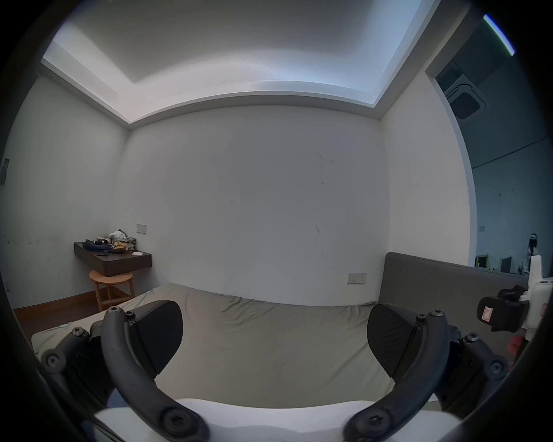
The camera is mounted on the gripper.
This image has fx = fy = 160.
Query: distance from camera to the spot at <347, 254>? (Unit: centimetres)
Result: 127.4 centimetres
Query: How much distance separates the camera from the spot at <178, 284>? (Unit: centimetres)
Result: 134.6 centimetres
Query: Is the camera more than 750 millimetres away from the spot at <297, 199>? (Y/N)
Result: Y
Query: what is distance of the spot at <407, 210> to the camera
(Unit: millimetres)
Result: 1024 millimetres
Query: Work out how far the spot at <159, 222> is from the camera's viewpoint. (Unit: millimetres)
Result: 1392 millimetres
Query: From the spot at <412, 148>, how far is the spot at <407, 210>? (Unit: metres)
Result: 0.502 metres
